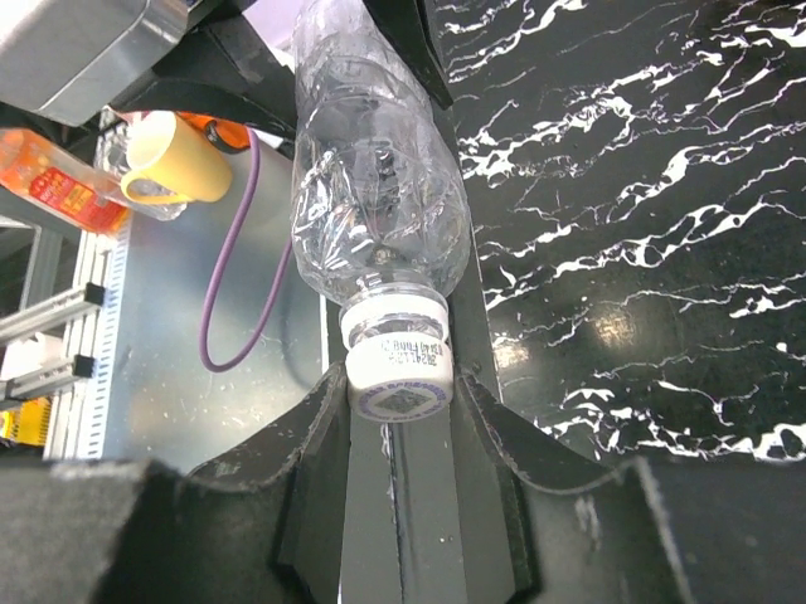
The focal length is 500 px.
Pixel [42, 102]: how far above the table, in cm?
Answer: ~35.7 centimeters
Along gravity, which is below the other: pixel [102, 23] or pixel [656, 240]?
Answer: pixel [656, 240]
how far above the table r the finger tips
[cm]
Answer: ~26.4 centimeters
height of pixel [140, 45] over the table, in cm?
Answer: ~35.4 centimeters
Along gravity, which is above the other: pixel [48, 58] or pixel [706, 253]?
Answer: pixel [48, 58]
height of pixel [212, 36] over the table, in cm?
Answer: ~30.3 centimeters
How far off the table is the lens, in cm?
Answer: ~39.5 centimeters
